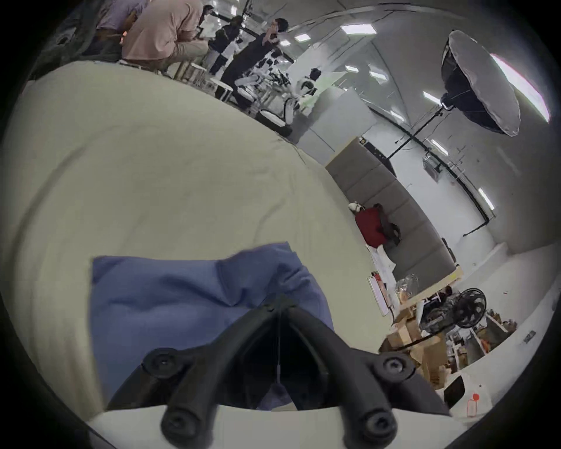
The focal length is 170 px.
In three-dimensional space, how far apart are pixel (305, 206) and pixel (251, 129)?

439mm

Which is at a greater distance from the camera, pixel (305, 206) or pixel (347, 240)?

pixel (347, 240)

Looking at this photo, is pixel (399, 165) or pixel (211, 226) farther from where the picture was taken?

pixel (399, 165)

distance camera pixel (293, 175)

588mm

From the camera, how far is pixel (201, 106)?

465mm

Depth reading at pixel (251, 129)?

641mm

